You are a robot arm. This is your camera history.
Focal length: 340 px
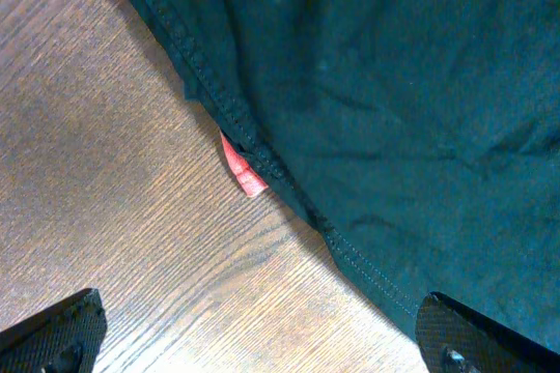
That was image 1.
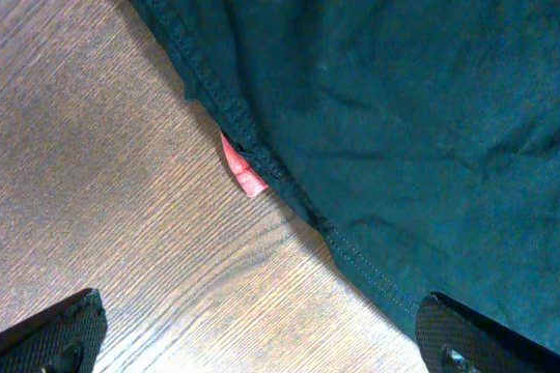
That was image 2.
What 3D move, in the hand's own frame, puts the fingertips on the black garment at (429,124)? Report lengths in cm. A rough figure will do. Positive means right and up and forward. 10, 2, 13
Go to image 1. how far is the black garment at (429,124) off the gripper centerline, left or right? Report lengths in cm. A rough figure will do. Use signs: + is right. 10
